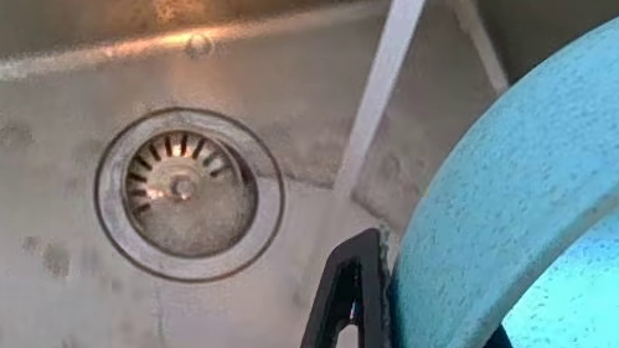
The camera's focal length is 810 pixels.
> Let's figure out how wide the drain strainer at 186,178 is. [centimetres]
12.3 cm
